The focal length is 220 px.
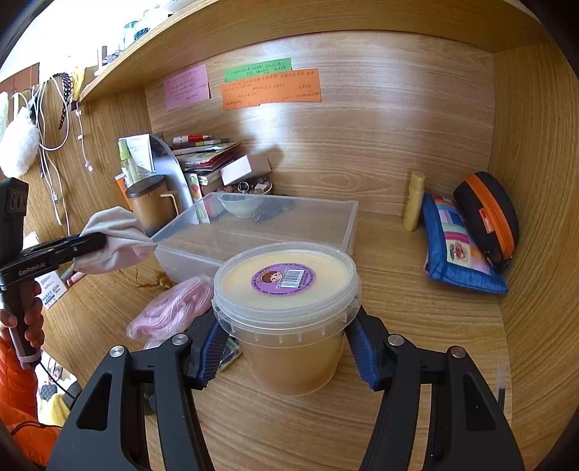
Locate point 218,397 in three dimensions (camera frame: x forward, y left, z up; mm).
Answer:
(171, 66, -151)

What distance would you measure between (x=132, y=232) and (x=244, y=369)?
19.1 cm

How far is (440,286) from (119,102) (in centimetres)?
76.5

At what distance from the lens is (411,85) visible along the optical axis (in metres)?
0.253

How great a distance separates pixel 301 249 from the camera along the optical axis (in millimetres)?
118

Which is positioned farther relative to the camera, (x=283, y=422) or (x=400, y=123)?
(x=400, y=123)

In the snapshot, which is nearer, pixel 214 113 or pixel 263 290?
pixel 263 290

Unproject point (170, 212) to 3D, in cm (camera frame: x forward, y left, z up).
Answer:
(41.0, 23.4, 5.7)

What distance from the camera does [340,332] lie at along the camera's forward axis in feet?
0.280

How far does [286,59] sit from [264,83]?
0.066 metres

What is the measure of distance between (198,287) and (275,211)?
0.189 m

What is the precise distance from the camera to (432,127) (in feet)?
0.912

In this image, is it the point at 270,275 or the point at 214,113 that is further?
the point at 214,113

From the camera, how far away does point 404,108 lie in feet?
0.929

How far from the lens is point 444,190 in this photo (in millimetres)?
326

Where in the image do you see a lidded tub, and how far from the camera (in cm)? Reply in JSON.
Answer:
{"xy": [285, 315], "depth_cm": 7.5}

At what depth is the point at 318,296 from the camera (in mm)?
84

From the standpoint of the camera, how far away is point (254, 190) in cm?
41.0
